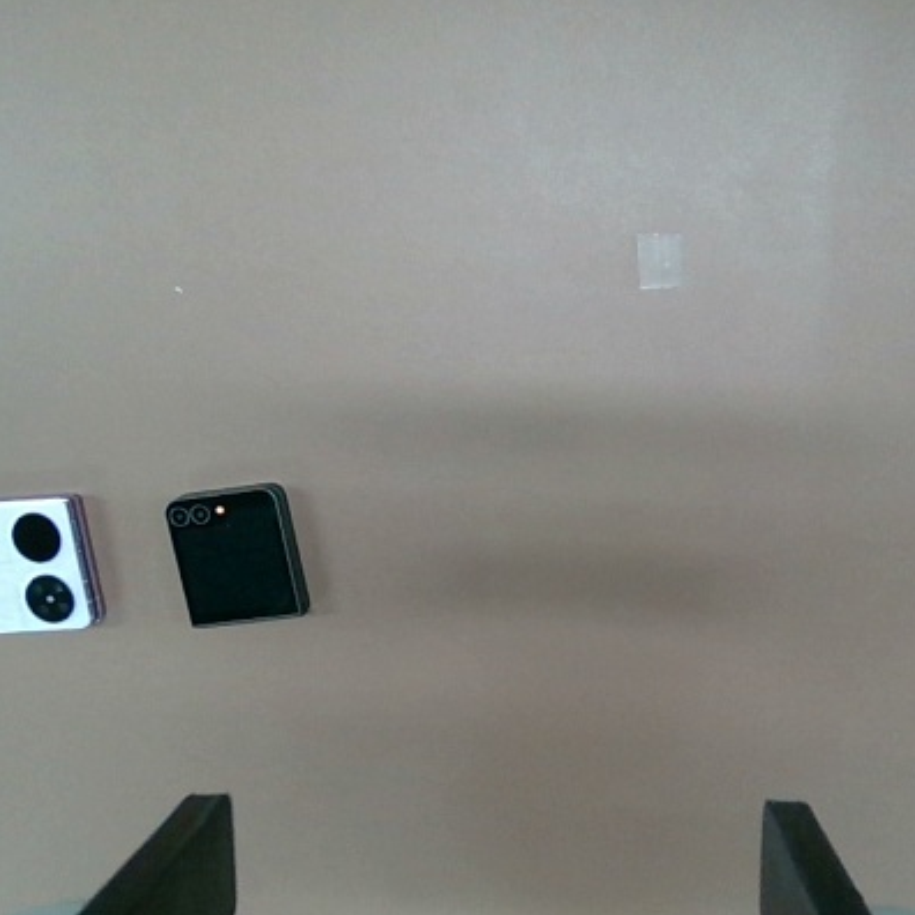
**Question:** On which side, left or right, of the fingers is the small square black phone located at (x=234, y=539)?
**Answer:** Left

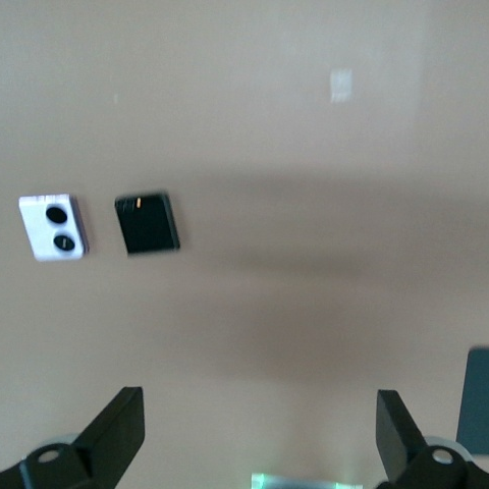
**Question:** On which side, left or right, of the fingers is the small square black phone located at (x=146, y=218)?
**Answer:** Left

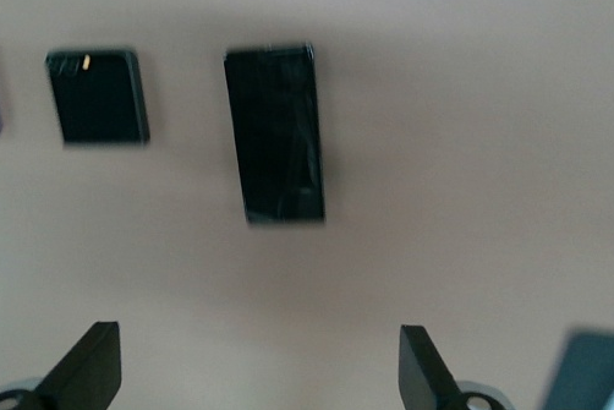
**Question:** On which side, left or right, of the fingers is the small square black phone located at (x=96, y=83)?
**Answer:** Left

